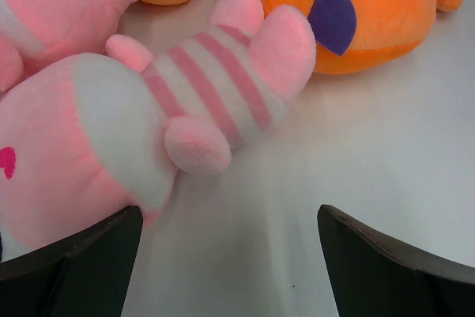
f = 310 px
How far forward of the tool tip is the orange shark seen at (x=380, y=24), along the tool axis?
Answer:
around 3.9 in
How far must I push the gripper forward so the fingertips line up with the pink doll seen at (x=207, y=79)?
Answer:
around 2.2 in
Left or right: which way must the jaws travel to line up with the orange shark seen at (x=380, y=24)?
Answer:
right
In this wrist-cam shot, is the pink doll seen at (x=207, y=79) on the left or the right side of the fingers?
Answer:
left
